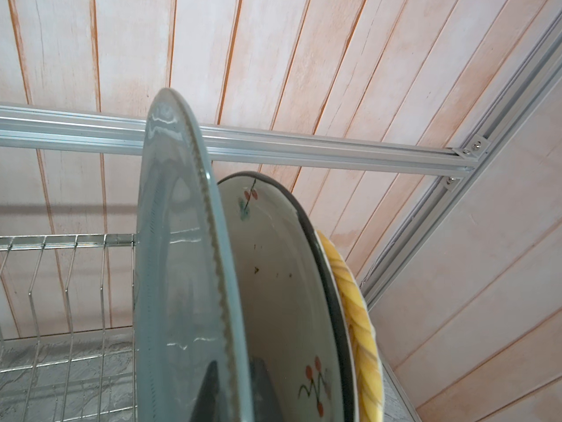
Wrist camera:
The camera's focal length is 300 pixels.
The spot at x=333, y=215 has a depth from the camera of 0.56 metres.
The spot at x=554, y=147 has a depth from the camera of 0.48 metres.
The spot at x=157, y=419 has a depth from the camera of 0.17 metres.
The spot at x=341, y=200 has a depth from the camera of 0.54 metres.
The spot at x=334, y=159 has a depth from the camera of 0.43 metres.
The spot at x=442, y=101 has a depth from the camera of 0.48 metres.
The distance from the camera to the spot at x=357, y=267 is 0.69 metres.
